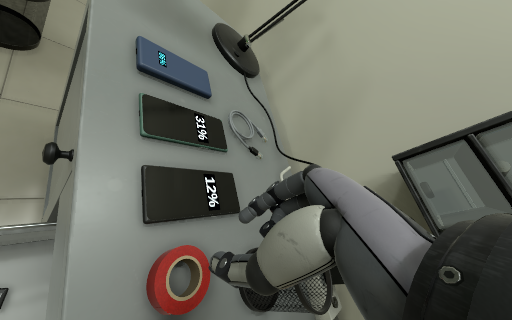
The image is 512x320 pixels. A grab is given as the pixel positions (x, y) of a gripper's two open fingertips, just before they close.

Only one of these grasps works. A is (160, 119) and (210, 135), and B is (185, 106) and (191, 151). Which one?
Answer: B

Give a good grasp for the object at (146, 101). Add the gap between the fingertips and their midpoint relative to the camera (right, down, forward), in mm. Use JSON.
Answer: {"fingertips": [[184, 105], [191, 152]], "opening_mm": 90, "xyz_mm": [-109, -51, 315]}

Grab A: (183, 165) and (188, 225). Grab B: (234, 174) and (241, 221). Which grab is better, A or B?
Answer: A

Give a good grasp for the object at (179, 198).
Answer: [[199, 166], [206, 224]]

